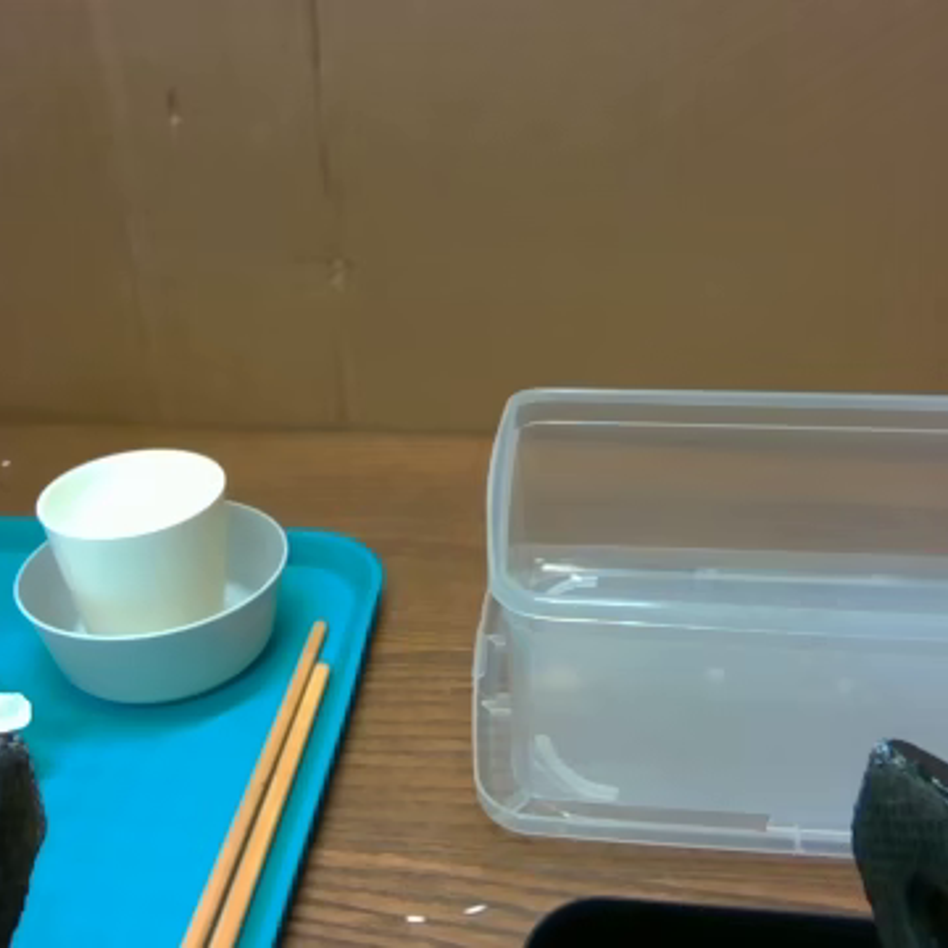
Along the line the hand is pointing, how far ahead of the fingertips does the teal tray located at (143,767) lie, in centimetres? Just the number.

18.8

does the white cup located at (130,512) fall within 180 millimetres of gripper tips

No

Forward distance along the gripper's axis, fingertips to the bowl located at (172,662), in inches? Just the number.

8.4

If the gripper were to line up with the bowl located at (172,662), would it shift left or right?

left

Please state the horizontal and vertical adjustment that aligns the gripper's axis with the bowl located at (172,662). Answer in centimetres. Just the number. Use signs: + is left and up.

(11.3, -14.6)

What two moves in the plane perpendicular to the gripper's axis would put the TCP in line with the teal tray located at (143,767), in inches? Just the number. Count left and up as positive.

(4.8, -7.0)

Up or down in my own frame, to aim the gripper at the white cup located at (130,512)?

down

